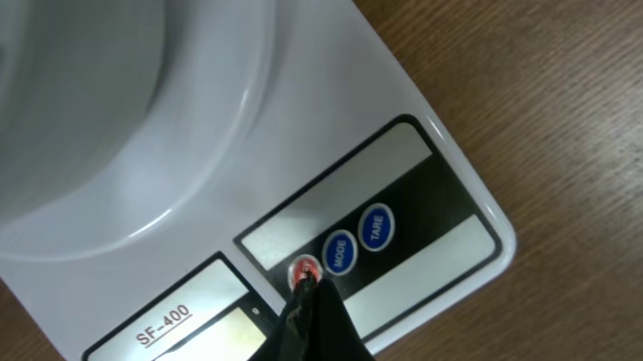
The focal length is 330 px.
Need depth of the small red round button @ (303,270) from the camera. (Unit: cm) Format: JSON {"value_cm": 10.7}
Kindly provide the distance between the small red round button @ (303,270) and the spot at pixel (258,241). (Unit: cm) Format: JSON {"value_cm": 1.8}
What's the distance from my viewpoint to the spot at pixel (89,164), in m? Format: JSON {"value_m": 0.088}
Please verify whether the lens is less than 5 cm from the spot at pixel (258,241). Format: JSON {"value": false}
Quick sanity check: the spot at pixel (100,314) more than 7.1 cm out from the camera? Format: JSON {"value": true}
